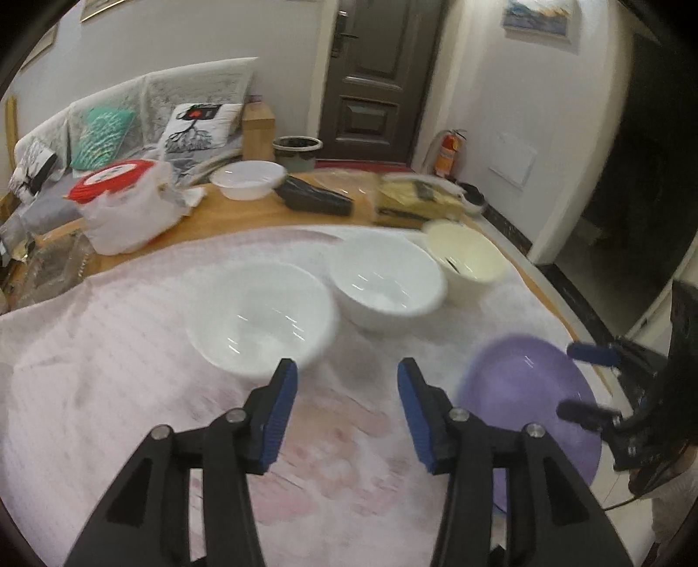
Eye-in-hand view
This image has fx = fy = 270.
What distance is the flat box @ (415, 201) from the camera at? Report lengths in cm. 40
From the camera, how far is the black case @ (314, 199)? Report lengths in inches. 16
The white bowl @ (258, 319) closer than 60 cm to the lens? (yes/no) Yes.
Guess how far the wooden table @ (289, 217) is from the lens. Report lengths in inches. 16
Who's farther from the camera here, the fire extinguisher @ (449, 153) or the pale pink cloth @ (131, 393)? fire extinguisher
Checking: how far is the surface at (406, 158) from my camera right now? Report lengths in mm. 2094
